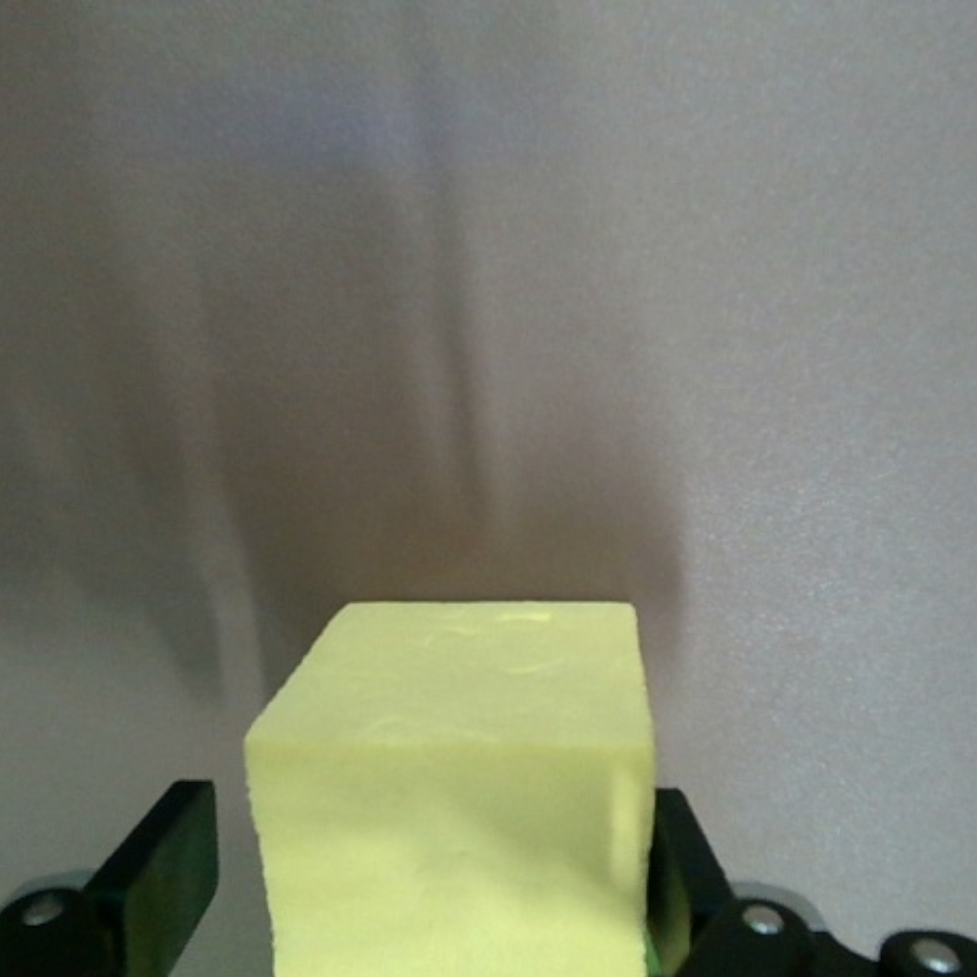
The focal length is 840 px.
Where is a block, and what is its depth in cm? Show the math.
Location: (454, 756)
Edges: (254, 815), (651, 815)
Size in pixels = 651 − 254 = 397 px
Actual size ≈ 6.0 cm
Distance from the camera = focal length × actual size ÷ size in pixels = 840 × 6.0 ÷ 397 = 12.7 cm
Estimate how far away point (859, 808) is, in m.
0.18
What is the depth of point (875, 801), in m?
0.18
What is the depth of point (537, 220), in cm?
15.6
